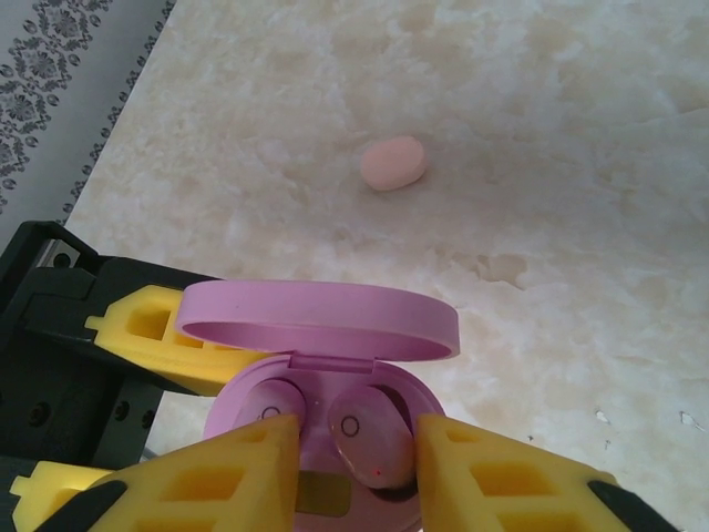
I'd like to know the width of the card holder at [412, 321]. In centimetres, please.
I can't find the card holder in this picture.
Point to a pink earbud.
[374, 435]
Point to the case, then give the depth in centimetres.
[321, 321], 8.7 cm
